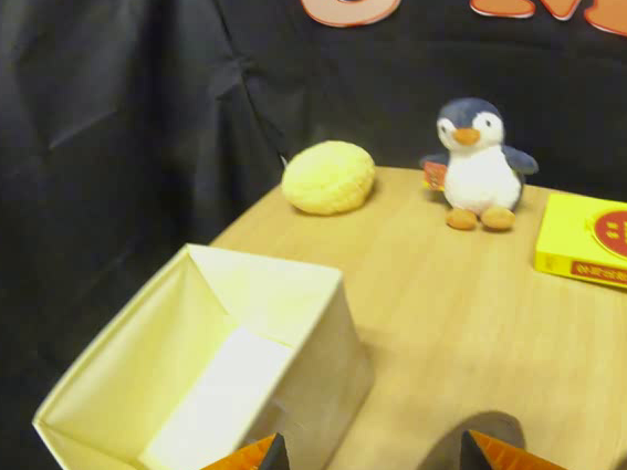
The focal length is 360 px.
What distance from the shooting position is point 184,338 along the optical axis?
379 mm

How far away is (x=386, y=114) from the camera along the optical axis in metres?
0.83

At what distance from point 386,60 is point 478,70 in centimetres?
21.3

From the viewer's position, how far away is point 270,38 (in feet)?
2.84

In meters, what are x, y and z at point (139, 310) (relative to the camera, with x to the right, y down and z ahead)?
(-0.180, 0.079, 0.334)

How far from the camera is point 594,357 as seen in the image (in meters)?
0.29

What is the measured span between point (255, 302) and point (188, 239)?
0.81 m

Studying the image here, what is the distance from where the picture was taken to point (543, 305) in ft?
1.21

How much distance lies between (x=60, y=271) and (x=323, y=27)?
91.4 cm

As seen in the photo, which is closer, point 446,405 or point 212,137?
point 446,405

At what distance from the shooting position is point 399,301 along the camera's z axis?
444 mm

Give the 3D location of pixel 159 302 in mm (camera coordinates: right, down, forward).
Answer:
(-164, 74, 353)

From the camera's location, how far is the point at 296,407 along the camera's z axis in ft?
0.73

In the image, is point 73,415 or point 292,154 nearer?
point 73,415

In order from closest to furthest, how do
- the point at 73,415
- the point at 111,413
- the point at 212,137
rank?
1. the point at 73,415
2. the point at 111,413
3. the point at 212,137

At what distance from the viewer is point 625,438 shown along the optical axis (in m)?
0.19

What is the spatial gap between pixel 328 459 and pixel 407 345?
17.1cm

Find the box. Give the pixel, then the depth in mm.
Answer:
(223, 367), 398 mm
